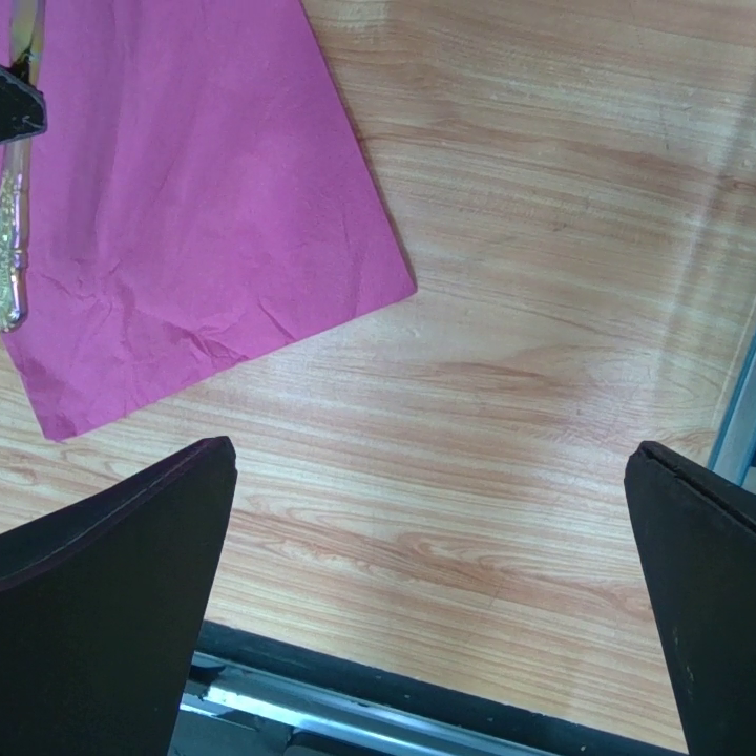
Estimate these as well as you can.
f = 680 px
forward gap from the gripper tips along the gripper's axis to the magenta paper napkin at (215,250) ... 14.6 cm.
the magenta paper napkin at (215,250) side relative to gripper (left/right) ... Left.
